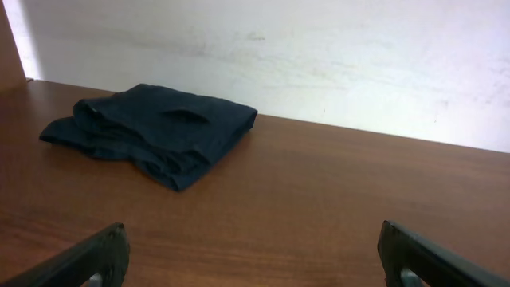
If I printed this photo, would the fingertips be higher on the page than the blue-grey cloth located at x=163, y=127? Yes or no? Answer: no
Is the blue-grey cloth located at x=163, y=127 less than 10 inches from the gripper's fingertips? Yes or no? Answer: no
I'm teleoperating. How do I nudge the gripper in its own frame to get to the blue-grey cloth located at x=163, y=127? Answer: left: 6.1 inches, down: 3.7 inches and forward: 12.9 inches
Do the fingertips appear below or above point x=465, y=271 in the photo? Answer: above
